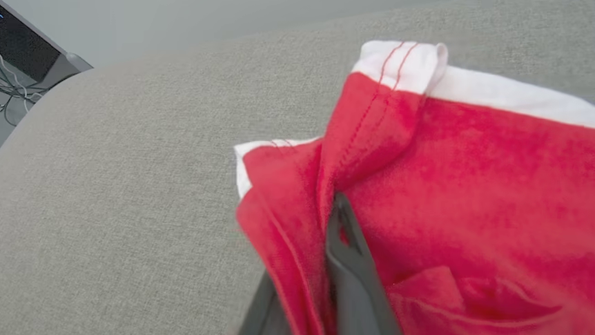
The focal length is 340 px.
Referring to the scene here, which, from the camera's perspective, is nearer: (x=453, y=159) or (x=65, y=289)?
(x=453, y=159)

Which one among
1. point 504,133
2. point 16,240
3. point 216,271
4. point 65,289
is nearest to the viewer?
point 504,133

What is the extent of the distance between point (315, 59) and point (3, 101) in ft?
4.767

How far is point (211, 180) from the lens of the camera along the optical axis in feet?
0.748

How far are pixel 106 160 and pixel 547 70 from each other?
322 mm

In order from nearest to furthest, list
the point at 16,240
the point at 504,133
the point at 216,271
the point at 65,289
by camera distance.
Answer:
1. the point at 504,133
2. the point at 216,271
3. the point at 65,289
4. the point at 16,240

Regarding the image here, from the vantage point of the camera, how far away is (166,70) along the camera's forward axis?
0.333 m

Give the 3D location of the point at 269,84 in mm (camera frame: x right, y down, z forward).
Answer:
(-20, -61, 253)

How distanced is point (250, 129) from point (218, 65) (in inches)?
3.61

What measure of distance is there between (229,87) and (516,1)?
0.668ft

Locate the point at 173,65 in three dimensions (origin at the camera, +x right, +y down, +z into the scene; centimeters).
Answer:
(-11.7, -9.6, 33.0)

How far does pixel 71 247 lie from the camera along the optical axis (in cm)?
26.2

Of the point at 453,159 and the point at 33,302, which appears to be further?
the point at 33,302

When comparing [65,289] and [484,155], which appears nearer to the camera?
[484,155]

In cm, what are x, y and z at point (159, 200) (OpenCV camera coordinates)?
(-9.5, 2.3, 24.2)

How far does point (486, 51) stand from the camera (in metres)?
0.187

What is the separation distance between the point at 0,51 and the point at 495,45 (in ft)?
4.772

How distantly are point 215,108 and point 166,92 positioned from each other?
0.245 ft

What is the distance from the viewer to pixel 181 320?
18.4 centimetres

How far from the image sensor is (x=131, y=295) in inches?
8.23

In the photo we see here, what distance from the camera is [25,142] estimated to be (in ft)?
1.290

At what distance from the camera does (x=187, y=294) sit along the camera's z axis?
0.191 m

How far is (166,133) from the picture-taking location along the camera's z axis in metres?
0.280
